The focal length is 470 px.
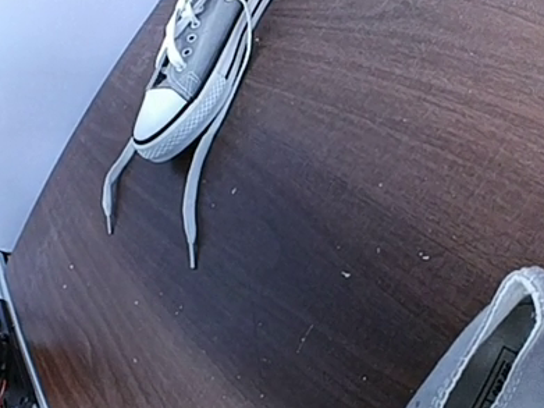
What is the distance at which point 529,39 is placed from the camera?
0.243 m

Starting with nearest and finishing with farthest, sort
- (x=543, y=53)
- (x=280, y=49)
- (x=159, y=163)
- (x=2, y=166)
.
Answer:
(x=543, y=53) < (x=280, y=49) < (x=159, y=163) < (x=2, y=166)

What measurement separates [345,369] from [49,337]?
36.1 centimetres

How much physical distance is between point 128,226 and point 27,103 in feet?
1.066

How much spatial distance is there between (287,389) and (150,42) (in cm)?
46.4

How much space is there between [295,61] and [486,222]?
0.683ft

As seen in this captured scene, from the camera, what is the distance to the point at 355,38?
334 mm

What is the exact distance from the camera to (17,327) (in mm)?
523

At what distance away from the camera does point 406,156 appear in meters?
0.268

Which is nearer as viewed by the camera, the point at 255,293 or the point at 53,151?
the point at 255,293

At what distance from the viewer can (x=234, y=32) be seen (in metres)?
0.398

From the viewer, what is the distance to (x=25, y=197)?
66.0 cm

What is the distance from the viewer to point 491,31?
26.2 cm

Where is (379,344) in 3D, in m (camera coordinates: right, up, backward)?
(0.055, -0.073, -0.234)

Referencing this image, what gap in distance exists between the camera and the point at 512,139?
22.9 cm

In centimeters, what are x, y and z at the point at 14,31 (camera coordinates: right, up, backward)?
(-35.5, 23.8, -55.5)

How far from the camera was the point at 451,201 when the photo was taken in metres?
0.239

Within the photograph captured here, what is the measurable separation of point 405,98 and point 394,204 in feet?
0.238

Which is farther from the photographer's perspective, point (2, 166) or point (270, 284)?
point (2, 166)

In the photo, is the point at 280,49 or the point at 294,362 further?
the point at 280,49

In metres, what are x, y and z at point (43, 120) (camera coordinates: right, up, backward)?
(-0.332, 0.123, -0.627)

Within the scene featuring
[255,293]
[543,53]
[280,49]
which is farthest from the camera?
[280,49]

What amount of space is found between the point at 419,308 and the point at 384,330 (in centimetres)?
2.2
